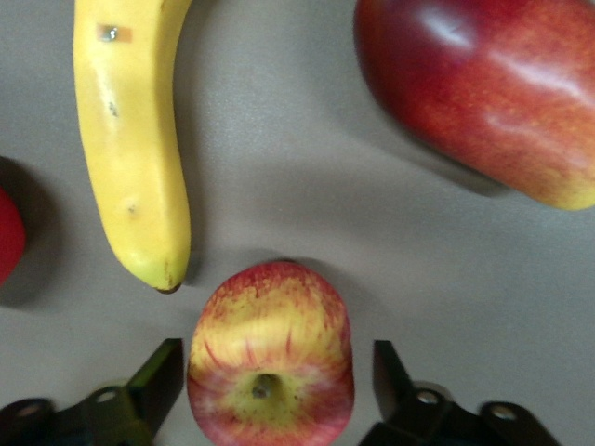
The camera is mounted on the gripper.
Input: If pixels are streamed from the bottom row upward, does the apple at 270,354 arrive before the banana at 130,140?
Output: Yes.
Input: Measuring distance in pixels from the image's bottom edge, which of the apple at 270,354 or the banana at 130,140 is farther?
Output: The banana.
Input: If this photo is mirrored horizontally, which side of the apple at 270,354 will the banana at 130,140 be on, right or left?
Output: Right.
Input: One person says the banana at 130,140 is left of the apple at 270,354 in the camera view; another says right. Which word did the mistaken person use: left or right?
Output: Right.
